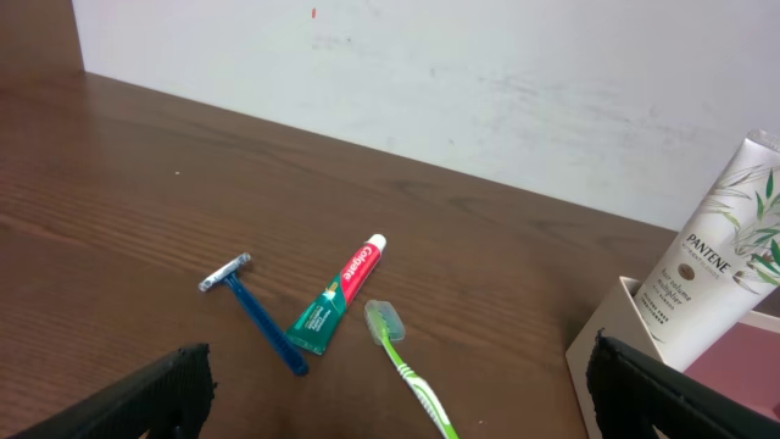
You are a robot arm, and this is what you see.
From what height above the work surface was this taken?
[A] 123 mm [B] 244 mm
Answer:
[B] 244 mm
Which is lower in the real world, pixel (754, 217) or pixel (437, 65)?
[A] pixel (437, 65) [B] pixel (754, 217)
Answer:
[A] pixel (437, 65)
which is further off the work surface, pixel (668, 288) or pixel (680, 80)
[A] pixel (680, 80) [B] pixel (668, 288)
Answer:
[A] pixel (680, 80)
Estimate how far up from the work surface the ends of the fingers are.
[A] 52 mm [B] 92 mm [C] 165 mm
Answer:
[C] 165 mm
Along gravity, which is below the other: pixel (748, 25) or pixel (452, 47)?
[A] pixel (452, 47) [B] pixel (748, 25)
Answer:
[A] pixel (452, 47)
